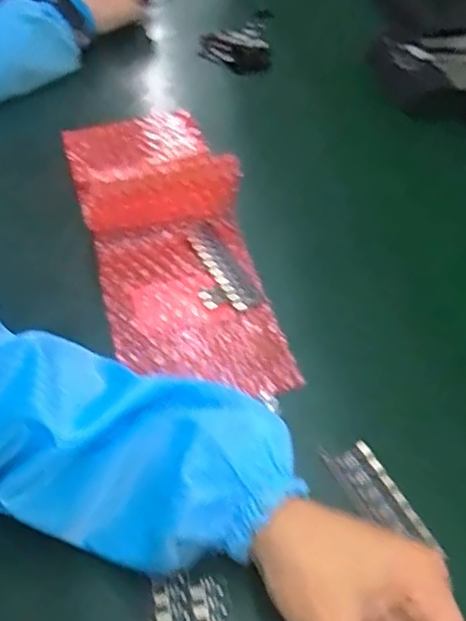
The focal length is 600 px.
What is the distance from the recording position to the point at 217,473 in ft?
0.891

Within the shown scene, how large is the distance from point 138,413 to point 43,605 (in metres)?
0.124

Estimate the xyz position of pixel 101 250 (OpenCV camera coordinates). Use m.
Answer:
(-0.107, -0.048, 0.487)

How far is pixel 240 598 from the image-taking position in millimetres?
304

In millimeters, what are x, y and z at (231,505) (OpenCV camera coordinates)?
(-1, 90, 268)

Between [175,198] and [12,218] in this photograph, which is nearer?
[175,198]

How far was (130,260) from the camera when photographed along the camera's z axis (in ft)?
1.584

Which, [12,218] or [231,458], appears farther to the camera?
[12,218]

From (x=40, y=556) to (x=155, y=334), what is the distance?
17.0 cm

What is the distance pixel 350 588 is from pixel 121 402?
5.59 inches

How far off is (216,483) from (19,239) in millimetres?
340

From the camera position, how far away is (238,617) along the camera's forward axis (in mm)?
298

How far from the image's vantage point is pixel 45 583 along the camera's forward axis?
1.035ft

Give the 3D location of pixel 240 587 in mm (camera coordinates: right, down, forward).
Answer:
(4, 150, 307)

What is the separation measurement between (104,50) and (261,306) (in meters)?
0.442

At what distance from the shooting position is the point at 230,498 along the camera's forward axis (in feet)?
0.882

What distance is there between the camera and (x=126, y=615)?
0.301 metres

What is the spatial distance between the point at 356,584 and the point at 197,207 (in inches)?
13.04

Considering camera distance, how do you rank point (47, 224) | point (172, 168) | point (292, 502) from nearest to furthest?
1. point (292, 502)
2. point (172, 168)
3. point (47, 224)

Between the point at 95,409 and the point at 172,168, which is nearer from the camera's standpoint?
the point at 95,409

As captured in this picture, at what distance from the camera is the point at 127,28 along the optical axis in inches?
30.15

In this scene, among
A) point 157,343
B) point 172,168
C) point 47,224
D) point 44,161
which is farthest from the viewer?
point 44,161

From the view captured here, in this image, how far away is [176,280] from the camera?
468 millimetres
